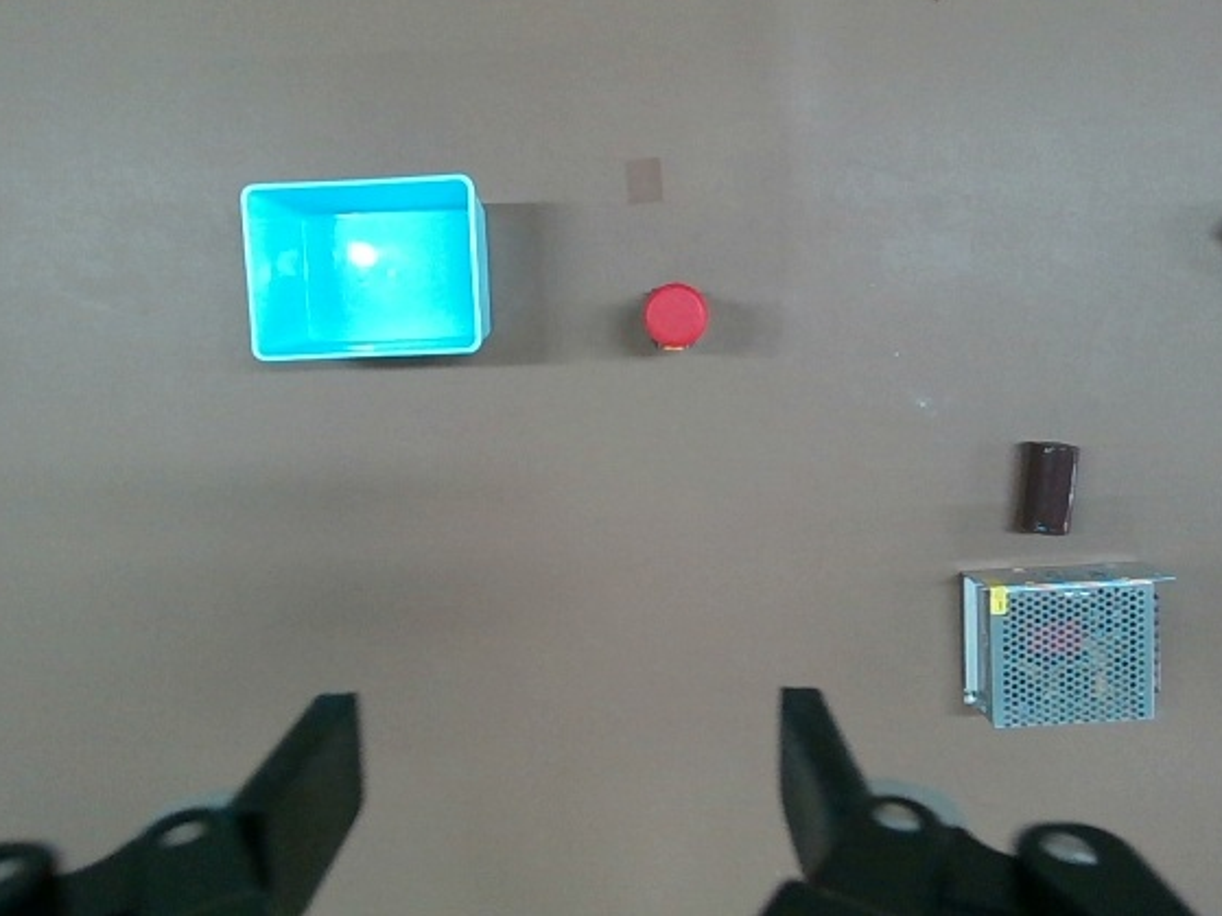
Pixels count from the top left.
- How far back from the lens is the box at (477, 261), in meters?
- around 0.517 meters
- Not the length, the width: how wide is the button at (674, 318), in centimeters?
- around 4.1 centimeters
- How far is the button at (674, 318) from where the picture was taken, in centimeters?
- around 51.7 centimeters
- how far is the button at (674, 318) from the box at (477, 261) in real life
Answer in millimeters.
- around 125 millimeters
